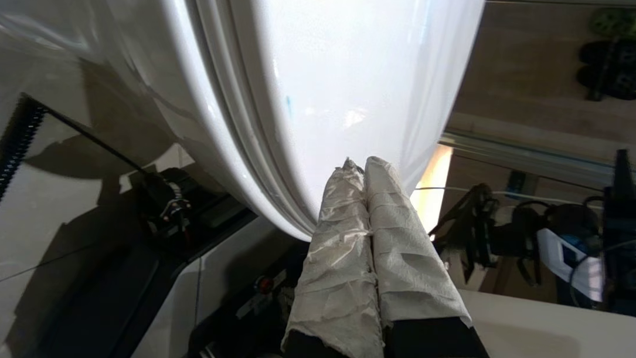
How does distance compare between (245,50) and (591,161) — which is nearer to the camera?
(245,50)

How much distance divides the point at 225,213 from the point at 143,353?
183 millimetres

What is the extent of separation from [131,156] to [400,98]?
1.534 feet

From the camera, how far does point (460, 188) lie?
1296 millimetres

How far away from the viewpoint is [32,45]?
1.514 ft

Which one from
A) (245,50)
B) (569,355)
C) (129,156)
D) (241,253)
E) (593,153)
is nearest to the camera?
(245,50)

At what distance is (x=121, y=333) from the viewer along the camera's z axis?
41.9cm

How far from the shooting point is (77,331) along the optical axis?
475mm

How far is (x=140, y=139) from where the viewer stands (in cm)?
59.5

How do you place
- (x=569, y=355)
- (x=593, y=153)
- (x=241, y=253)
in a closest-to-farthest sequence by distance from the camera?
(x=569, y=355)
(x=241, y=253)
(x=593, y=153)

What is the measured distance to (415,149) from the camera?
1.129 ft

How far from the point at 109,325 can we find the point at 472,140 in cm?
106.9

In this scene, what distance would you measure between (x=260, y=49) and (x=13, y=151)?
1.534ft

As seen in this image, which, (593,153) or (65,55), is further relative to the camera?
(593,153)

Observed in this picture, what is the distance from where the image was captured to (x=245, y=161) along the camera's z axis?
21.0cm

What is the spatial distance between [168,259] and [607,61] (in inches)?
61.14

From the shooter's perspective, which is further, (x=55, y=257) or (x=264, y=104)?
(x=55, y=257)

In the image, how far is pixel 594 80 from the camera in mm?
1344

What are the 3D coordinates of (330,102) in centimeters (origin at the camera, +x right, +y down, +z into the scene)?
(0.6, -4.0, 20.3)

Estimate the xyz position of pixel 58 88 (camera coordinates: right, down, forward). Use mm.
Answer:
(-331, -115, 491)

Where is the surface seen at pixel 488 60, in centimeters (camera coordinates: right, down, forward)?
(69.4, -48.2, 155.0)

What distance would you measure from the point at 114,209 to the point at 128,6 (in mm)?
500

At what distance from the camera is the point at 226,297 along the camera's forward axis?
19.30 inches
